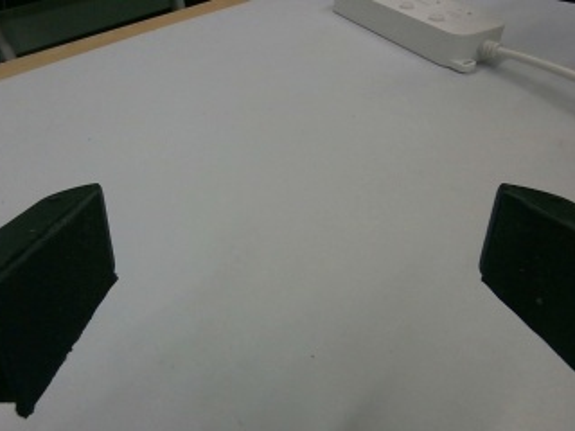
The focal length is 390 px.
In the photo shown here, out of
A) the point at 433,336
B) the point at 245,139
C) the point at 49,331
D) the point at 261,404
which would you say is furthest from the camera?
the point at 245,139

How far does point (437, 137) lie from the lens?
30.0cm

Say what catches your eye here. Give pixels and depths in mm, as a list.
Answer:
- strip (421,31): 390 mm

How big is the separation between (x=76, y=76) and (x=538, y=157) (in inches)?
15.90

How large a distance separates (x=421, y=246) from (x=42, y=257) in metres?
0.20

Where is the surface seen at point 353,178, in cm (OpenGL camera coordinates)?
(4.4, 2.5, -26.6)

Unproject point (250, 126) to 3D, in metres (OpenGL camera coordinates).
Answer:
(-0.030, 0.071, -0.310)

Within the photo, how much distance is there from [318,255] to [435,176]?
10.7cm

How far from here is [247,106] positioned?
1.084 ft

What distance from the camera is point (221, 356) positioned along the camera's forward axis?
17.6cm

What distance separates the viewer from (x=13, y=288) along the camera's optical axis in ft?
0.19

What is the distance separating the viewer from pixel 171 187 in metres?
0.26

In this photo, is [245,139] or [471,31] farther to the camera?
[471,31]

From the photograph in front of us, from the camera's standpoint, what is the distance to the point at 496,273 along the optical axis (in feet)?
0.30

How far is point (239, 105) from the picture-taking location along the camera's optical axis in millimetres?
334

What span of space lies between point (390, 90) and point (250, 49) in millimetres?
162

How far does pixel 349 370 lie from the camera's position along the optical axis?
173mm

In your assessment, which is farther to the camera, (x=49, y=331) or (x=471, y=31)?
(x=471, y=31)
